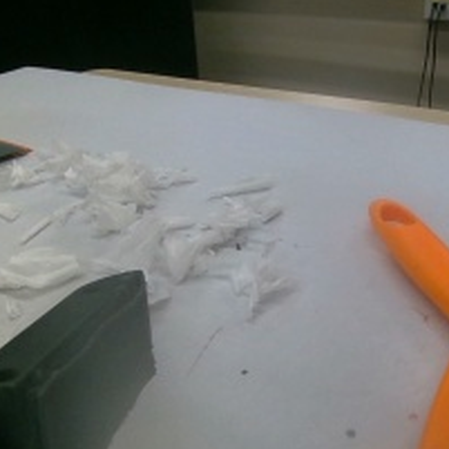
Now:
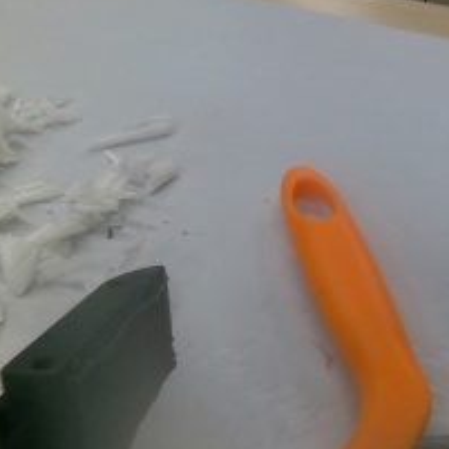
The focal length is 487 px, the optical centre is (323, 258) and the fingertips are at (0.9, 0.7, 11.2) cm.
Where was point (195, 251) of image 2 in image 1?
[306, 256]
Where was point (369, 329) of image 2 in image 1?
out of view
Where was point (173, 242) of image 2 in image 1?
[288, 251]
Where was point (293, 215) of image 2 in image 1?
[383, 225]
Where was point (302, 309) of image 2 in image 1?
[398, 288]
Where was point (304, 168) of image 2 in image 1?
[384, 199]
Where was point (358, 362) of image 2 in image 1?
out of view
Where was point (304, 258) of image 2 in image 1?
[397, 249]
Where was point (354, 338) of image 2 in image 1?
[445, 295]
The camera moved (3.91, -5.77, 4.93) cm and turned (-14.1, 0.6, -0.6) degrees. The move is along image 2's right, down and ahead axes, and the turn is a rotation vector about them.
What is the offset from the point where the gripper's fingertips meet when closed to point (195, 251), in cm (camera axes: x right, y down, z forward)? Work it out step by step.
Match in image 1: (306, 256)
Lens distortion: small
Without the rotation = (306, 256) rotated by (14.1, -0.6, 0.6) degrees = (301, 133)
Parallax in y = 133 - 251 = -118 px
Pixels from centre = 133 - 258 = -125 px
Depth = (focal length * move down - pixels from centre * move ahead) / parallax = (487 * (-5.77) - (-125) * 4.93) / (-118) = (-2809.99 - (-616.25)) / (-118) = -2193.74 / (-118) = 18.6 cm
Right of the camera = (x - centre x) * depth / focal length = (195 - 323) * 18.6 / 487 = -4.9 cm
Down from the camera = (y - centre y) * depth / focal length = (251 - 258) * 18.6 / 487 = -0.3 cm
Offset = (right, down, depth) - fingertips = (-4.9, -0.3, 18.6) - (0.9, 0.7, 11.2) = (-5.8, -1.0, 7.4) cm
Would the fingertips close on that exact spot? no
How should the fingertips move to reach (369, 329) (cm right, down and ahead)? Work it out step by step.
Match in image 1: out of view, so can't triangulate
Depth by eye ~ 15.1 cm
Right of the camera = (x - centre x) * depth / focal length = (369 - 323) * 15.1 / 487 = 1.4 cm
Down from the camera = (y - centre y) * depth / focal length = (329 - 258) * 15.1 / 487 = 2.2 cm
Offset = (right, down, depth) - fingertips = (1.4, 2.2, 15.1) - (0.9, 0.7, 11.2) = (0.5, 1.5, 3.9) cm
Would the fingertips close on that exact spot? no
